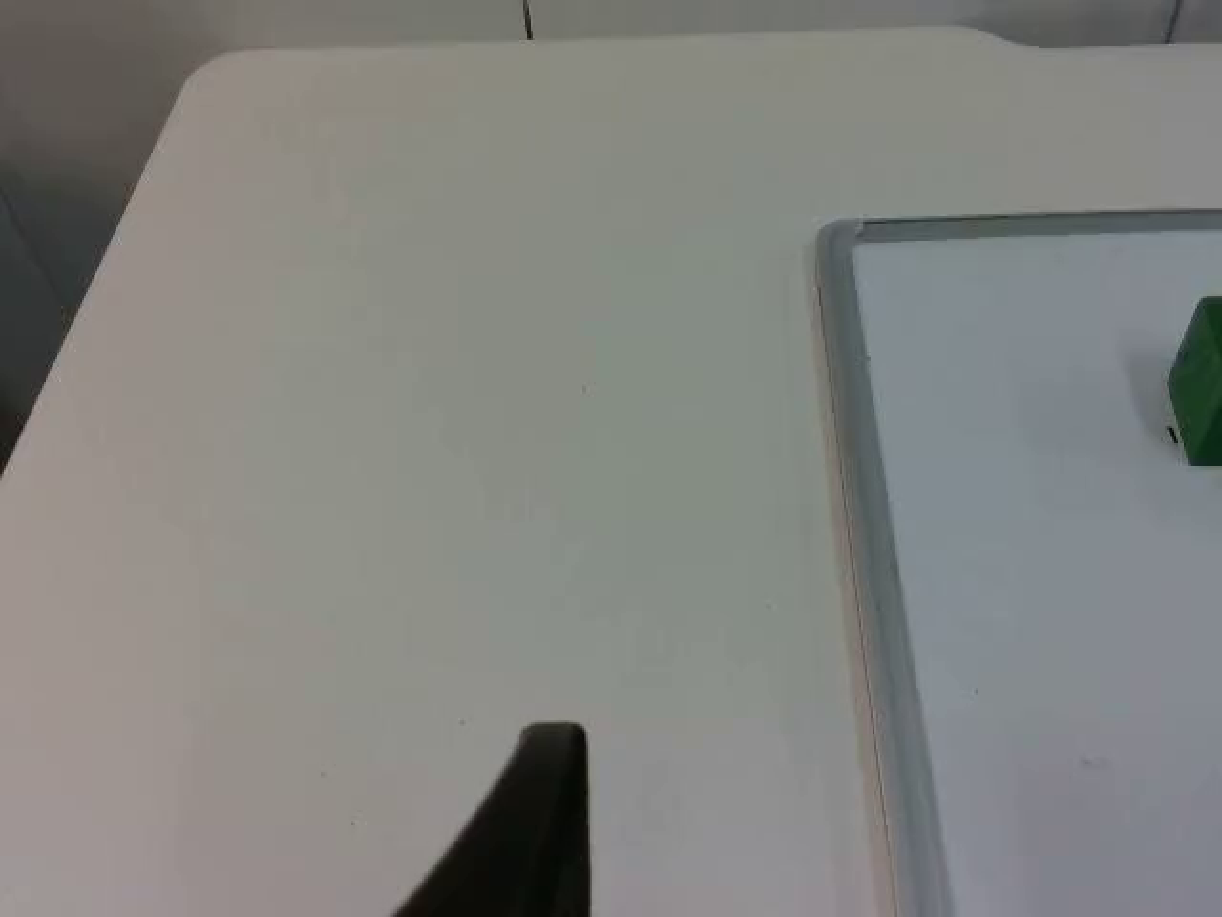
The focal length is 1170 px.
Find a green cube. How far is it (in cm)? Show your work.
Pixel: (1194, 383)
Edge pixels: (1195, 310), (1195, 465)
Span in the image = 465 - 310 = 155 px
Physical span ≈ 6.2 cm
Distance from the camera = focal length × physical span / span in the image = 1170 × 6.2 / 155 = 46.8 cm
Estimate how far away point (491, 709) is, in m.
0.430
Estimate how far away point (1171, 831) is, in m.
0.386
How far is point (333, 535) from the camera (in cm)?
48.7
